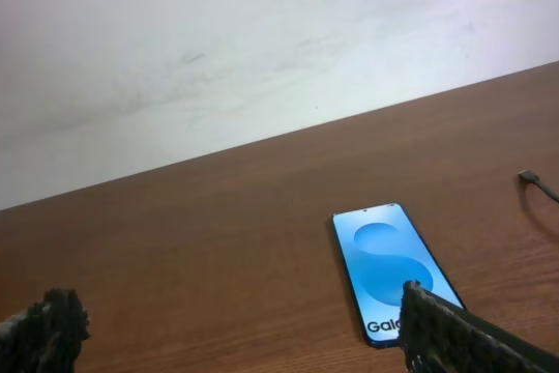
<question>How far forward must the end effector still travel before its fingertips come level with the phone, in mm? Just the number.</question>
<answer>175</answer>
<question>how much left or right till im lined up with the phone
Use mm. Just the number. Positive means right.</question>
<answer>+133</answer>
